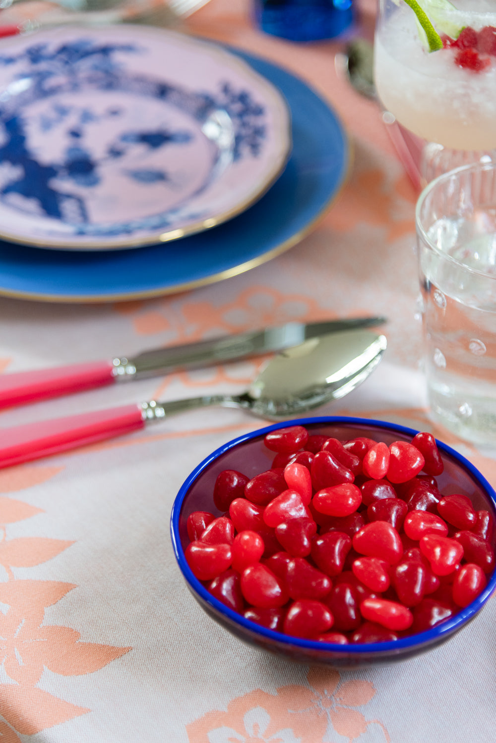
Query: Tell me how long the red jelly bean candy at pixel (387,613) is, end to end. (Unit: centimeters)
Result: 1.8 centimeters
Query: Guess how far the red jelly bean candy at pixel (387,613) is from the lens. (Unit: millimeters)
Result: 351 millimeters
